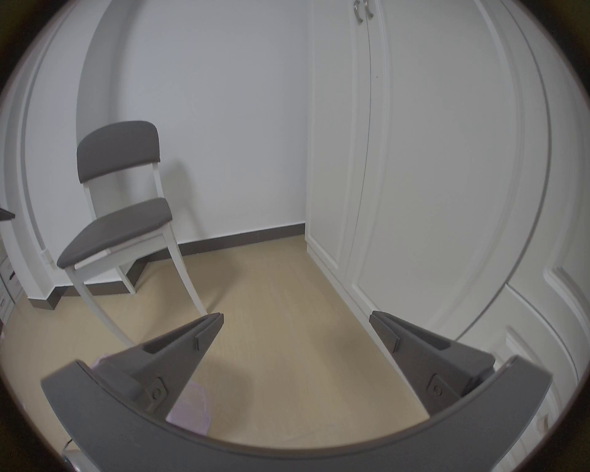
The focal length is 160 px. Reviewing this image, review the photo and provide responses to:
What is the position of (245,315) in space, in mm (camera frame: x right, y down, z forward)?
(-202, 318, 590)

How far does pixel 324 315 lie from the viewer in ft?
1.963

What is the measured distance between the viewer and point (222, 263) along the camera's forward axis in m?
0.875

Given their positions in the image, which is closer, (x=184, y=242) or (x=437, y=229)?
(x=437, y=229)

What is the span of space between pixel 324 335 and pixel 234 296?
1.384 ft

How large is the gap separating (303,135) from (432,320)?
3.347 feet

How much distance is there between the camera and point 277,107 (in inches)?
28.64

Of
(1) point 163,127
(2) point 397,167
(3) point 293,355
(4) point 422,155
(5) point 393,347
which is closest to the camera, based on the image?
(5) point 393,347

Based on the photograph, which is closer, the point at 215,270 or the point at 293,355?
the point at 293,355

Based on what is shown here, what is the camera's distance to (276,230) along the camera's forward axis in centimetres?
108.6

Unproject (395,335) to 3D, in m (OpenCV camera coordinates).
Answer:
(0.054, 0.053, 0.068)

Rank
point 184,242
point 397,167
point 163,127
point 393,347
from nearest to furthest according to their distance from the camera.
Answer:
point 393,347 → point 397,167 → point 163,127 → point 184,242

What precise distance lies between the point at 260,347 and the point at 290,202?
824 mm

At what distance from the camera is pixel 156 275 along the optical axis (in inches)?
28.91

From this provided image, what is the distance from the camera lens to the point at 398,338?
0.065 m

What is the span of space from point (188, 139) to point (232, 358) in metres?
0.995

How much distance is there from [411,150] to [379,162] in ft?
0.310

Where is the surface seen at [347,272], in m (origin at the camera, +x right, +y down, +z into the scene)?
(0.198, 0.135, 0.578)

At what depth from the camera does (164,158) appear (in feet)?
2.105

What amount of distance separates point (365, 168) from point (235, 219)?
791 millimetres

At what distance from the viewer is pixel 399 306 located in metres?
0.360

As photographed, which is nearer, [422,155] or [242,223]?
[422,155]

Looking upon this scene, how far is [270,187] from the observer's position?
36.96 inches
